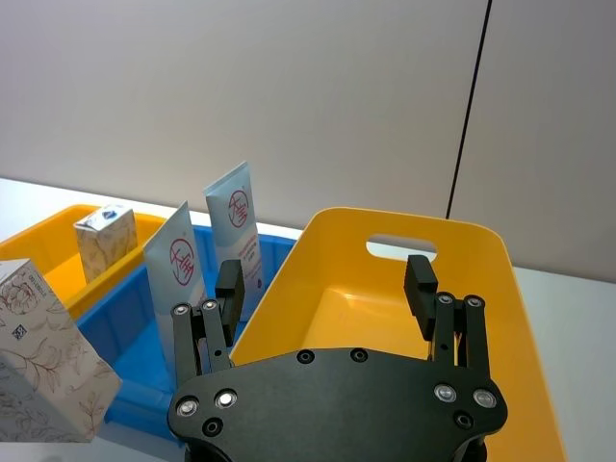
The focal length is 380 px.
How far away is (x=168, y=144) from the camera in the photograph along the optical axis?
0.603 metres

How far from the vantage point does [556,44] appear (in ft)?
1.207

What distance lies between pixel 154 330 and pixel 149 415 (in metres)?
0.146

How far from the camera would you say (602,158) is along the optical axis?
15.89 inches

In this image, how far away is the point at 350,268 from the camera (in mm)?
451

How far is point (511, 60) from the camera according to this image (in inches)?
15.22

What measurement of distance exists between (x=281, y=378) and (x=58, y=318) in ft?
0.468

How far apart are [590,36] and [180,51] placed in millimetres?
472

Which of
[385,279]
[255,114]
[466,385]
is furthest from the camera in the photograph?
[255,114]

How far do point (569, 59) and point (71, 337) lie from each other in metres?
0.477

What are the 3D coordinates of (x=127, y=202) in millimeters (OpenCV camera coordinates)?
(-339, -49, 700)

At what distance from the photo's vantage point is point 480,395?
0.107 metres

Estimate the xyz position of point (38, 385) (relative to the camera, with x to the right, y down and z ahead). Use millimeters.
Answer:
(-130, 75, 180)

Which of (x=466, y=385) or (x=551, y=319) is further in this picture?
(x=551, y=319)

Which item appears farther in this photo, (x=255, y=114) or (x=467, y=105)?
(x=255, y=114)

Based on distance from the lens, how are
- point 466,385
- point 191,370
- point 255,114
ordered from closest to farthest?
point 466,385 < point 191,370 < point 255,114

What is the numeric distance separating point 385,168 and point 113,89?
436mm

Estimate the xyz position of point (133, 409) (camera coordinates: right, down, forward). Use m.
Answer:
(-0.136, 0.140, 0.289)

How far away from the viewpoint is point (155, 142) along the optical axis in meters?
0.610

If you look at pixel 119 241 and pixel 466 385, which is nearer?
pixel 466 385

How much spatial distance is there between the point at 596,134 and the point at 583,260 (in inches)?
6.43

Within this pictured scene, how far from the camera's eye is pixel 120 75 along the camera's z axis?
56.4 cm

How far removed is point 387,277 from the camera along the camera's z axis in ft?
1.445
